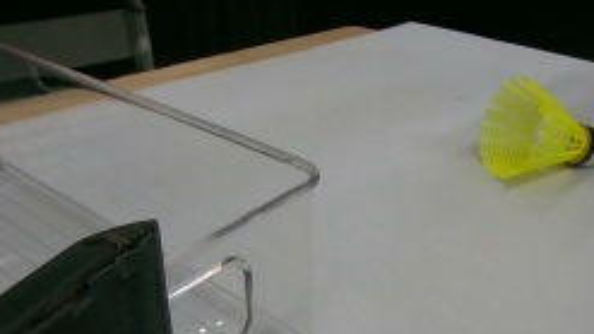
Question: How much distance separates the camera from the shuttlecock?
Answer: around 12.8 in

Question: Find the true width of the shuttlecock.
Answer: around 2.4 in

